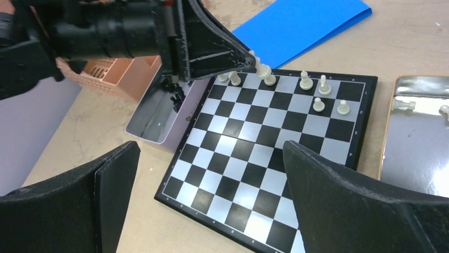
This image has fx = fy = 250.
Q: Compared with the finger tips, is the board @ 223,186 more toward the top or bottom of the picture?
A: bottom
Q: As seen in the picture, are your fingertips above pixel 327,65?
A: no
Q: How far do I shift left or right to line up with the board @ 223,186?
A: 1.8 centimetres to the right
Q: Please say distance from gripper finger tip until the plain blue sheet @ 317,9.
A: 42.6 centimetres
